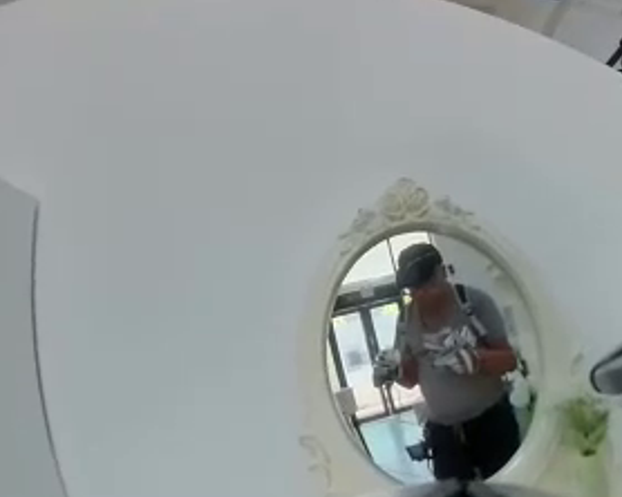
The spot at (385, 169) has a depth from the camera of 29 inches.
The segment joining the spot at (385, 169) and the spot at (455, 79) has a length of 13 inches.
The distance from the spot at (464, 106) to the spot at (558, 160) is 11 inches.
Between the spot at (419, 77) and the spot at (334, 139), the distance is 11 inches.
